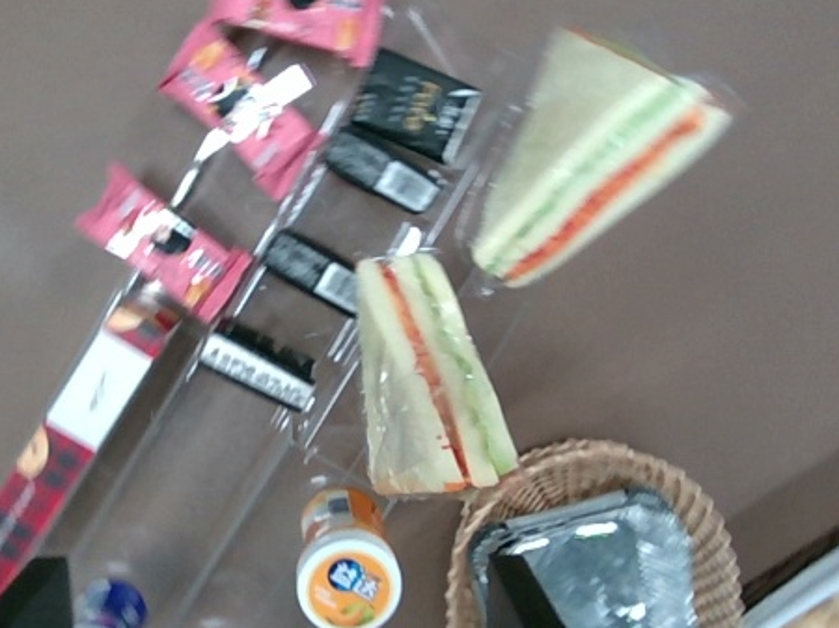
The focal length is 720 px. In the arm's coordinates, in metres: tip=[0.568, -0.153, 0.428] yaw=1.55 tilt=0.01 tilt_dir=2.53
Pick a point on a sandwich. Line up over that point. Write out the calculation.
Sandwich: at (605, 155)
Spot straight below the gripper: (318, 319)
Error right in the picture ≈ 0.147 m
Error up in the picture ≈ 0.105 m
Picture right, in the arm's axes = (cos(yaw), sin(yaw)) = (cos(1.55), sin(1.55)) = (0.021, 1.000)
Picture up, in the arm's axes = (-sin(yaw), cos(yaw)) = (-1.000, 0.021)
Move = error right * picture right + error up * picture up = 0.147 * (0.021, 1.000) + 0.105 * (-1.000, 0.021) = (-0.102, 0.149) m
Target = tip + move = (0.568, -0.153) + (-0.102, 0.149) = (0.466, -0.004) m
Length of the move = sqrt((-0.102)^2 + 0.149^2) = 0.181 m
Lined up before moving (within 0.02 m)? 0.181 >= 0.02, so no
